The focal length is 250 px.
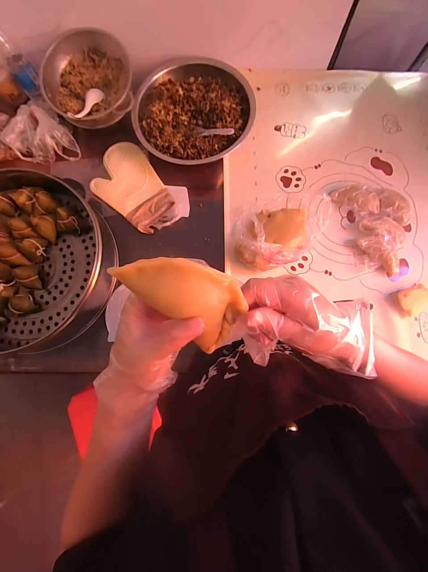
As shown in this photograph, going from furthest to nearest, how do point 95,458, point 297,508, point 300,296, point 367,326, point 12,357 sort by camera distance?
point 12,357, point 95,458, point 367,326, point 300,296, point 297,508

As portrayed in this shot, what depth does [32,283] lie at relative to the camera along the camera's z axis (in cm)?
66.7

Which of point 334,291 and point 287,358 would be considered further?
point 334,291

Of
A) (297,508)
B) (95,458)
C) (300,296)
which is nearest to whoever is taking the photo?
(297,508)

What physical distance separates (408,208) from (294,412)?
73.4 centimetres

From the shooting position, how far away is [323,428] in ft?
0.730

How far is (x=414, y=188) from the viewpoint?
0.744 meters

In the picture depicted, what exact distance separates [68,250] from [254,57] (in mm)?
798

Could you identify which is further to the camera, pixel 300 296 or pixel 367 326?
pixel 367 326

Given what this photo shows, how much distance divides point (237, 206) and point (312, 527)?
69.8cm

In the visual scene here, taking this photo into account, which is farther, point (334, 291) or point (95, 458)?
point (334, 291)

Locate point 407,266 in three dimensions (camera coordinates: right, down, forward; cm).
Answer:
(53.4, -5.5, 70.3)

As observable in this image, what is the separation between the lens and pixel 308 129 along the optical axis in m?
0.779

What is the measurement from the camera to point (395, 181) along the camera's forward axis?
763mm

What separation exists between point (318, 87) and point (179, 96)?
458 millimetres

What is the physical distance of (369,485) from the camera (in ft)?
0.587

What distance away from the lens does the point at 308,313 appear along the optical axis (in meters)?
0.217

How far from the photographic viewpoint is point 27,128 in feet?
2.343

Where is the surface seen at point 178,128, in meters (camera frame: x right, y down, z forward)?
(-0.100, -0.447, 0.721)

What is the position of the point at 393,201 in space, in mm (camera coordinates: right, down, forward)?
(494, -233, 700)

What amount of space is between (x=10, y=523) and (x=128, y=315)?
187.7 centimetres

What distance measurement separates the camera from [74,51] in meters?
0.708

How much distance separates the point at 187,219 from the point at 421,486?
687 mm
